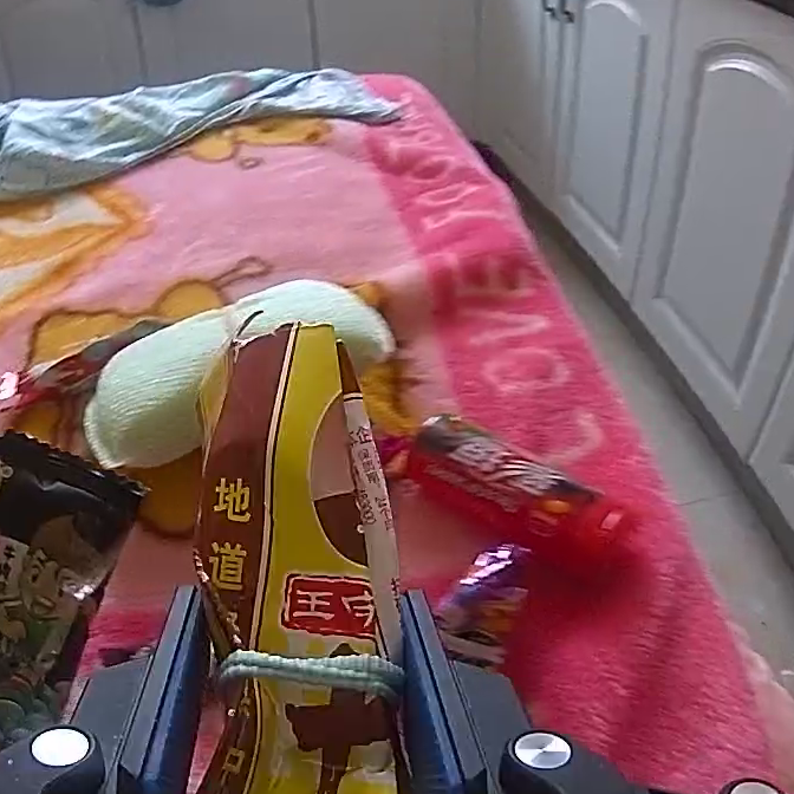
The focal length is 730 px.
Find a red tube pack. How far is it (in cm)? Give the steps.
Position in the image: (460, 463)
Edge pixels: (497, 532), (535, 461)
Apparent span = √((535 - 497)² + (532 - 461)²) = 81 px
Actual span ≈ 2.9 cm
Distance = focal length × actual span / apparent span = 730 × 2.9 / 81 = 26.1 cm
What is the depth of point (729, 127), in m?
0.776
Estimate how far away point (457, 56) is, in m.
1.599
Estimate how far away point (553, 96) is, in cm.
129.5
